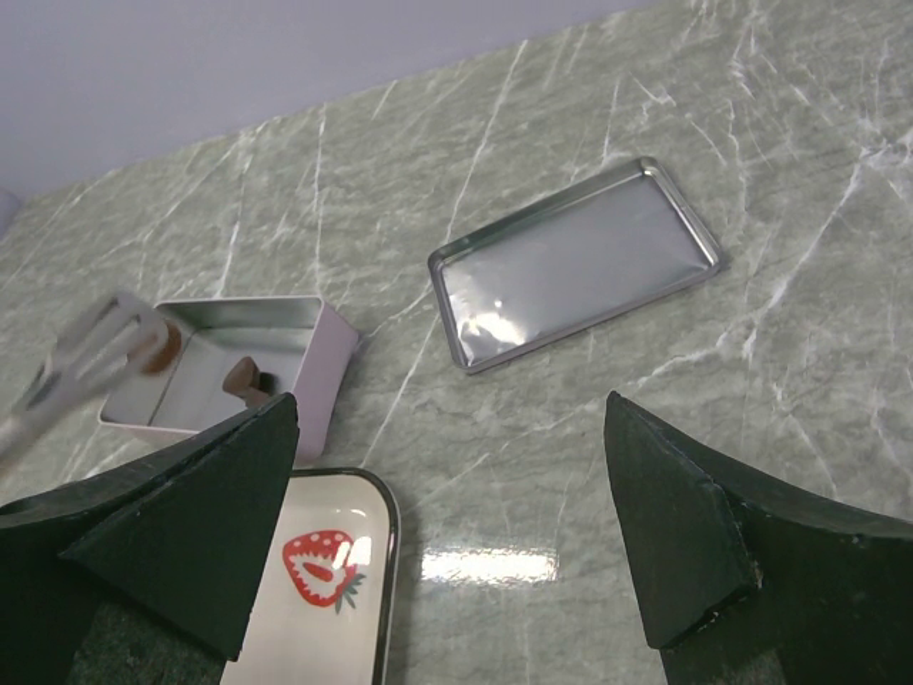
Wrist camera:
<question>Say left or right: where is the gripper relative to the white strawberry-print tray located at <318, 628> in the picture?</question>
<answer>Right.</answer>
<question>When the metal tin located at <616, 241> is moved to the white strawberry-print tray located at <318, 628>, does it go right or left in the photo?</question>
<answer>Left.</answer>
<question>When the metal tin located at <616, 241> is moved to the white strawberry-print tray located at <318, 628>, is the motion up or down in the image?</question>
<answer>Down.</answer>
